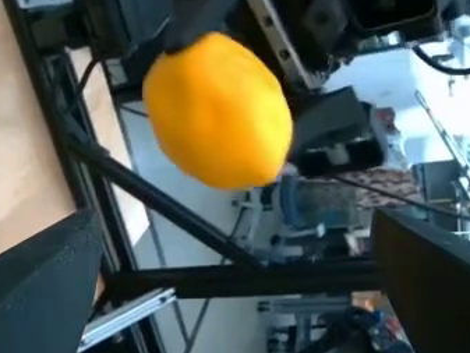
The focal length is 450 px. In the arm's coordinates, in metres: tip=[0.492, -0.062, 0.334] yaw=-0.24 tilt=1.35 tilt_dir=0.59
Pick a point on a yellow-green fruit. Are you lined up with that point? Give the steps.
Yellow-green fruit: at (212, 91)
Where the gripper would land if lowered straight down: left of the picture
Error right in the picture ≈ 0.028 m
Error up in the picture ≈ 0.060 m
Picture right, in the arm's axes = (cos(yaw), sin(yaw)) = (cos(-0.24), sin(-0.24)) = (0.971, -0.238)
Picture up, in the arm's axes = (-sin(yaw), cos(yaw)) = (0.238, 0.971)
Move = error right · picture right + error up · picture up = 0.028 · (0.971, -0.238) + 0.060 · (0.238, 0.971) = (0.041, 0.052) m
Target = tip + move = (0.492, -0.062) + (0.041, 0.052) = (0.533, -0.010) m
Length of the move = √(0.041² + 0.052²) = 0.066 m
Lined up (within 0.02 m)? 0.066 ≥ 0.02, so no
